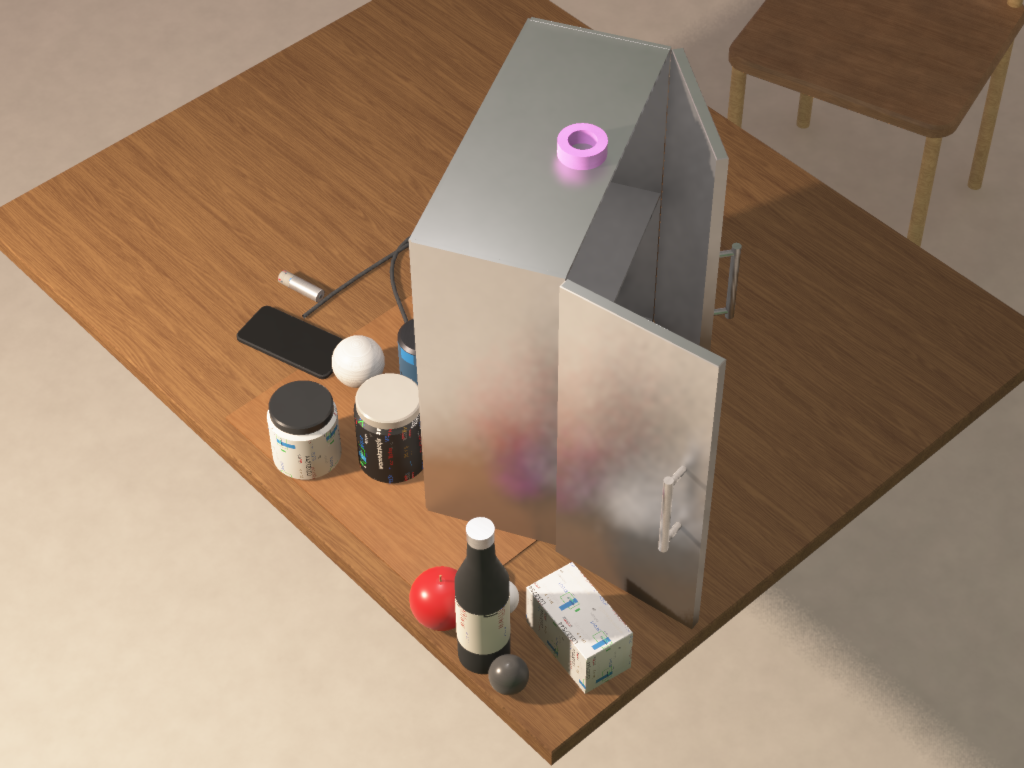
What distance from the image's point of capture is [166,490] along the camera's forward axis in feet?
11.848

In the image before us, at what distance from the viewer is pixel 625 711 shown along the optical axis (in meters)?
3.300

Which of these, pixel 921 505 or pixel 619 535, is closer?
pixel 619 535

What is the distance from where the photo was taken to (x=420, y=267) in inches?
83.78

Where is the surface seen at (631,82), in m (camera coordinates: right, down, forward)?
(0.134, -0.337, 2.271)

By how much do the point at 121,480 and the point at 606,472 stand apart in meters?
1.617

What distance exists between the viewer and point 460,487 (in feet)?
7.830

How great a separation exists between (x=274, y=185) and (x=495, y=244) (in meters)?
0.801

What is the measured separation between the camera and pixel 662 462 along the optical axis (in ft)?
7.045

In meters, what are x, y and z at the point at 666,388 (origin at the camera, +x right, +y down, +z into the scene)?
(0.157, 0.005, 2.060)

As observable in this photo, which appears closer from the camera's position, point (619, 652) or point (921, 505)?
point (619, 652)

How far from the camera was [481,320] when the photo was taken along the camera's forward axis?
2.157 metres

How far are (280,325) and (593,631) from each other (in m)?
0.654

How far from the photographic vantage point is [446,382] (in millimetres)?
2253

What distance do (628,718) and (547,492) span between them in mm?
1051

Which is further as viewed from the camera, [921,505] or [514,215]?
[921,505]

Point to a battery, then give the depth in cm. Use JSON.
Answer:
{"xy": [301, 286], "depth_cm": 267.4}

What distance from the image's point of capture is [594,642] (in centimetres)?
223.4
